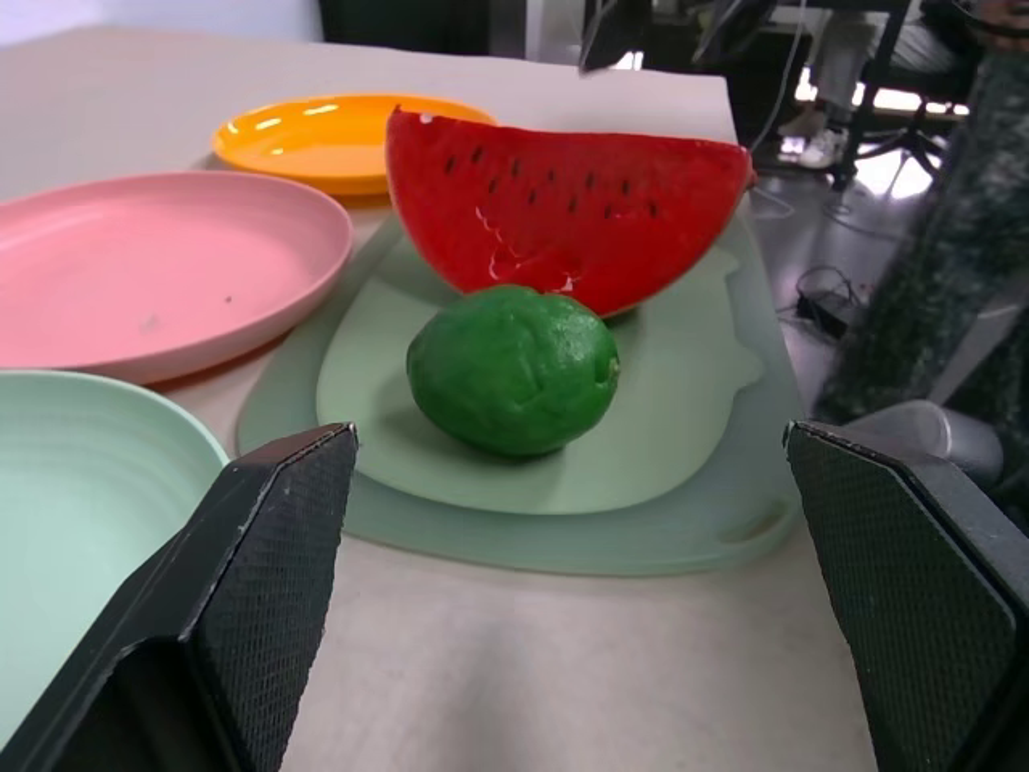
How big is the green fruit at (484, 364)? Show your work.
Actual size ~ 6.7 cm
Endpoints: (408, 348), (612, 393)
Size in the image = sqrt((612 - 408)**2 + (393 - 348)**2) = 209 px
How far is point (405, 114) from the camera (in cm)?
27.3
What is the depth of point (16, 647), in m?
0.159
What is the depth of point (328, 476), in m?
0.089
